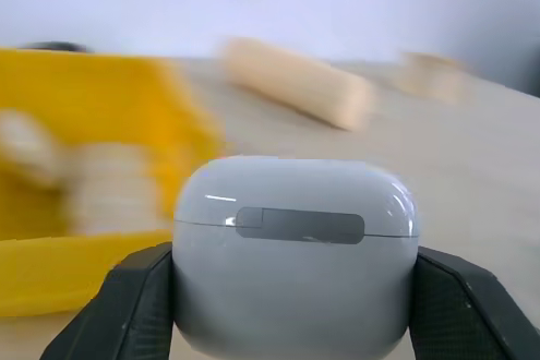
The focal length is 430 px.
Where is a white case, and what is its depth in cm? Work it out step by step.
Location: (296, 260)
Endpoints: (172, 255), (412, 268)
Apparent size = √((412 - 172)² + (268 - 255)²) = 240 px
Physical size ≈ 4.9 cm
Depth = focal length · physical size / apparent size = 430 · 4.9 / 240 = 8.8 cm
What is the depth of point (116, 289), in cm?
7.4
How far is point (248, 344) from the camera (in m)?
0.088
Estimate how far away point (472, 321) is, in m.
0.067
